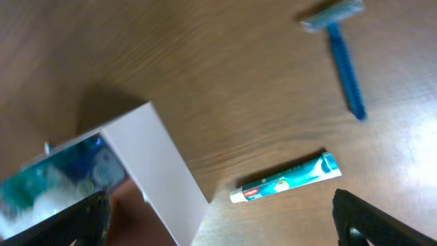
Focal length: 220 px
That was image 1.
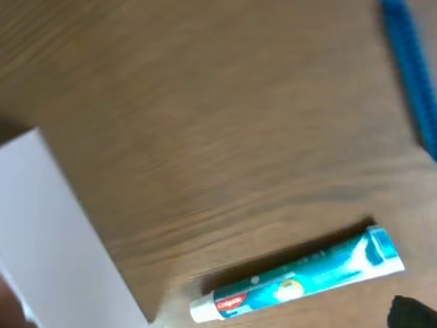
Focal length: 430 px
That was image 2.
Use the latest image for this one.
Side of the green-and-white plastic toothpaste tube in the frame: right.
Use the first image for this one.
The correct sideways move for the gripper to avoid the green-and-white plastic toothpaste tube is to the left.
